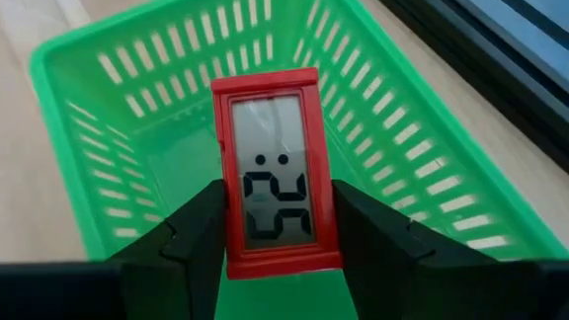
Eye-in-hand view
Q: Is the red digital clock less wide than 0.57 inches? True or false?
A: false
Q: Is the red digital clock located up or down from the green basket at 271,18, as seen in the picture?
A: down
